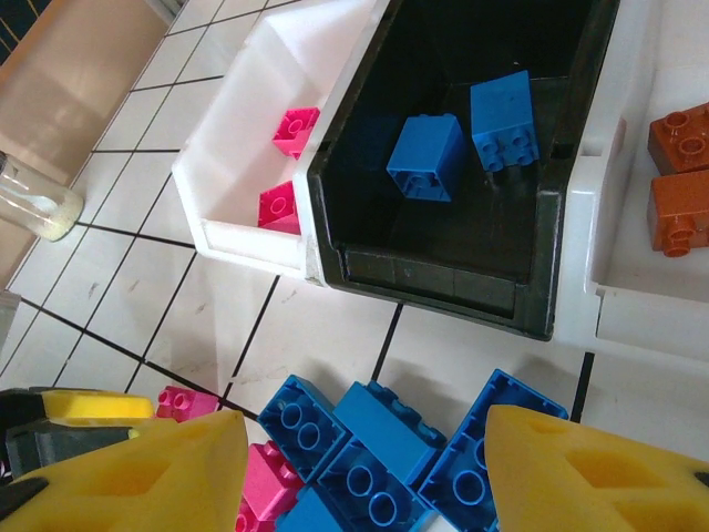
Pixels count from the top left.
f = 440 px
Where is the black tray at (x=432, y=278) left-right relative to the gripper fingers, and how far? Measure in cm.

Right 3.4 centimetres

Robot, how far forward along the gripper's pointing direction is the black tray at (x=432, y=278) from your fingertips? Measure in cm.

Approximately 11.5 centimetres

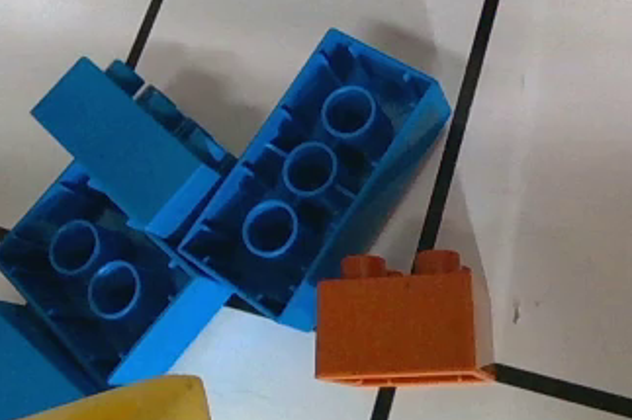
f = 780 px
Where is the long upturned blue brick at (x=306, y=186) left-right relative to the gripper fingers, and how far? Measure in cm.

Left 2.8 centimetres

Robot, how far forward along the gripper's pointing direction is the long upturned blue brick at (x=306, y=186) from your fingertips? Measure in cm.

Approximately 8.7 centimetres

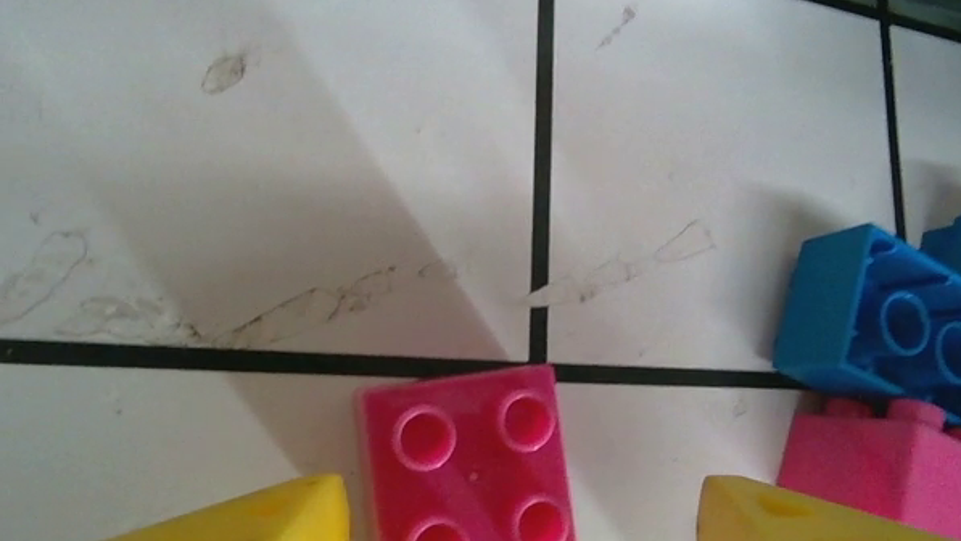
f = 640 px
Where is the pink brick at (x=902, y=466) left-right relative to the gripper fingers, and how far? Measure in cm.

Right 6.9 centimetres

Robot, how far forward along the gripper's pointing direction is the pink brick at (x=902, y=466) from your fingertips? Measure in cm.

Approximately 1.8 centimetres

